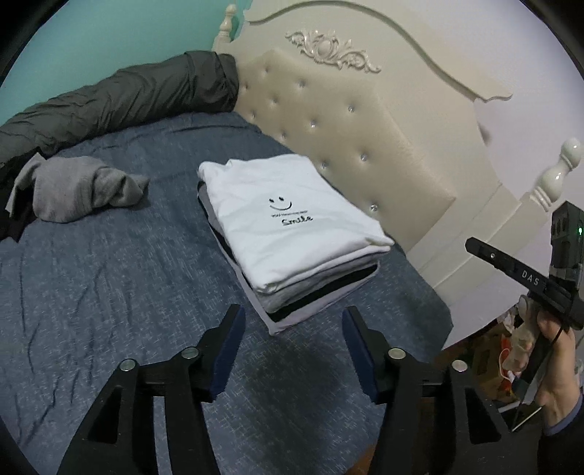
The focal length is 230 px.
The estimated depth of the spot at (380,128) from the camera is 51.1 cm.
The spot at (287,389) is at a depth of 30.2 cm.
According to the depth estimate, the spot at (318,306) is 37.9 cm from the camera.
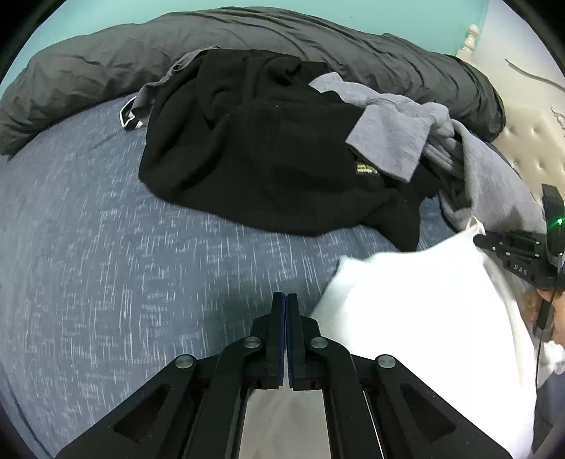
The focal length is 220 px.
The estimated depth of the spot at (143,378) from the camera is 10.0 cm.
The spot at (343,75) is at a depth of 38.6 cm.
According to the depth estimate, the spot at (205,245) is 16.4 cm from the camera.
